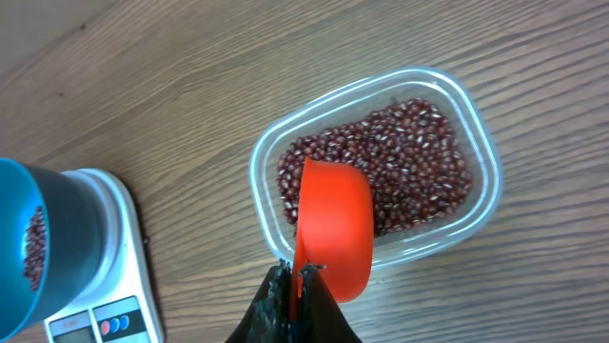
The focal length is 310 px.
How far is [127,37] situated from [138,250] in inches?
10.56

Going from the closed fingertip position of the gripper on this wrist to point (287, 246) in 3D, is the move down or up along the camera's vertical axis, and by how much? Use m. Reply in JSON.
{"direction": "down", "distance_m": 0.020}

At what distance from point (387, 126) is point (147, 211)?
28.3 centimetres

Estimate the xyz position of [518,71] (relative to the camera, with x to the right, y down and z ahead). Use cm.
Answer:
(16.9, -7.6, 23.9)

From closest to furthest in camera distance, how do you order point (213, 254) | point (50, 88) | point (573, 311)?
point (573, 311) → point (213, 254) → point (50, 88)

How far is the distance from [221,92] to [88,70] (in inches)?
8.76

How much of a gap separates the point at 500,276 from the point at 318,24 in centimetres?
26.9

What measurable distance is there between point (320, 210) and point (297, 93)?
0.205 meters

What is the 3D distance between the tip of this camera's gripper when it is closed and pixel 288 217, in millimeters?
144

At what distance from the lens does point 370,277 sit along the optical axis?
0.859 feet

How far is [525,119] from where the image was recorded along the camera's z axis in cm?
23.4

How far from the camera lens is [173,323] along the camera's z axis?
0.326 metres

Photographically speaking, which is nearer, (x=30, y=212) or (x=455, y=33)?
(x=455, y=33)

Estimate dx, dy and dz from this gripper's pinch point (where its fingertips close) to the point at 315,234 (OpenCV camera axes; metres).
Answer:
(0.005, -0.011, 0.020)

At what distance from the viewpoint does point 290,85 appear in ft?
1.004

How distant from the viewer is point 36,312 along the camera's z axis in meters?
0.258

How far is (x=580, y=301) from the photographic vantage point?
213 millimetres

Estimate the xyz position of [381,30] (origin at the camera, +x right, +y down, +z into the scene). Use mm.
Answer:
(72, -127, 280)

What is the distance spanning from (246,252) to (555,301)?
0.250 m

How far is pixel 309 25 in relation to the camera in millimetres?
305

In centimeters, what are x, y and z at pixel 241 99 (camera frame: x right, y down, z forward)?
(-6.4, -7.4, 32.4)

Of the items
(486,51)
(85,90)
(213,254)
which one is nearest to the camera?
(486,51)

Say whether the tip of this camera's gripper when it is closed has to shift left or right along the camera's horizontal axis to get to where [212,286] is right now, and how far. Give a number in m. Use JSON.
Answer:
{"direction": "left", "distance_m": 0.091}

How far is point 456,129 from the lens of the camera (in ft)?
0.678

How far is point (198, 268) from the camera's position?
0.322m

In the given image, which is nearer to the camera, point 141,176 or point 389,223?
point 389,223
